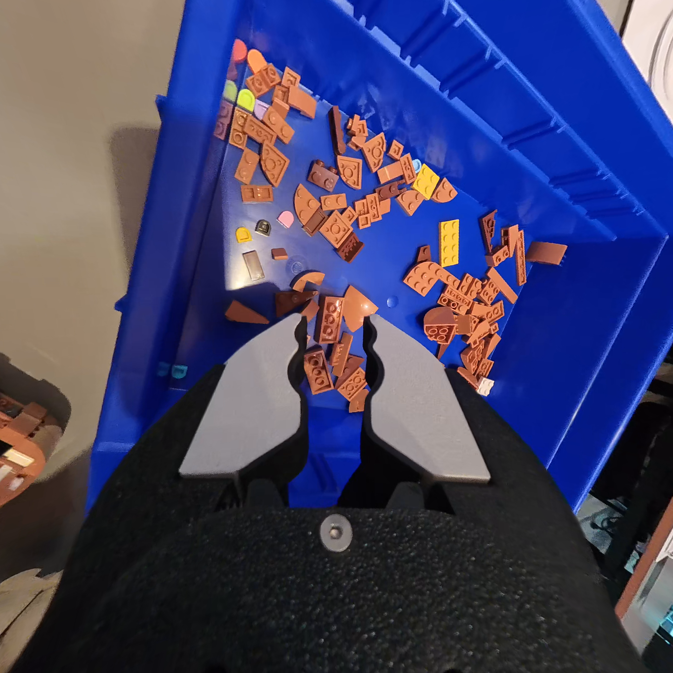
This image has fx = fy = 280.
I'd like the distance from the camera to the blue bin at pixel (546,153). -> Depth: 0.149 m.
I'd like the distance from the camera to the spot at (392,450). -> Depth: 0.068 m.
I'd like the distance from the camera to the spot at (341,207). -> Depth: 0.175 m.
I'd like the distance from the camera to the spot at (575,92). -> Depth: 0.113 m.
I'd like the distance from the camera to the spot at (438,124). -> Depth: 0.148 m.
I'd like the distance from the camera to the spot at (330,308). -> Depth: 0.189 m.
